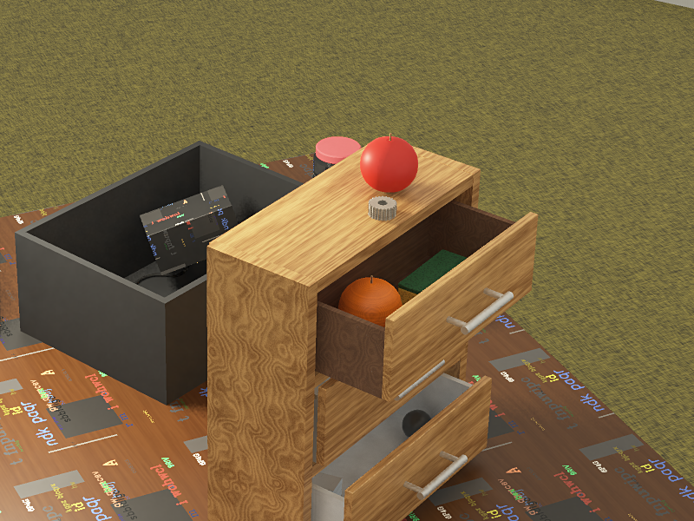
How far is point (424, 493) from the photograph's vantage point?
2619mm

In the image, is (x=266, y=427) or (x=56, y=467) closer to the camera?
(x=266, y=427)

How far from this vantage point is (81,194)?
5.217 m

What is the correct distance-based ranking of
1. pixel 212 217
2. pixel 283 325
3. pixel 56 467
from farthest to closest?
pixel 212 217
pixel 56 467
pixel 283 325

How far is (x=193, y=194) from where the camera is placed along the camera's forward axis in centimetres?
327.6

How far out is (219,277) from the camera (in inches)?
97.41

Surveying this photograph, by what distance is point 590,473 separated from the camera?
2803 millimetres

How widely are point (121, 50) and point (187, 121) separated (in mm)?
502

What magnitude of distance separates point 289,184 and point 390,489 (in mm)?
691

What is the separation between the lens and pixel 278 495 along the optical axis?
2571mm

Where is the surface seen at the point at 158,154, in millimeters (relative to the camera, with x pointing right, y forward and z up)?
(-501, 5422, 282)

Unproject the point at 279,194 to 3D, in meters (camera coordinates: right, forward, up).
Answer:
(-0.104, 3.172, 0.103)

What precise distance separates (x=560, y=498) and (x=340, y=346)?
0.481 metres

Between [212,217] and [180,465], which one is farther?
[212,217]

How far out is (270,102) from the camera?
18.738 ft

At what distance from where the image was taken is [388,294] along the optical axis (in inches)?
98.76

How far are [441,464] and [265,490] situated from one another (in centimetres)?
26.7
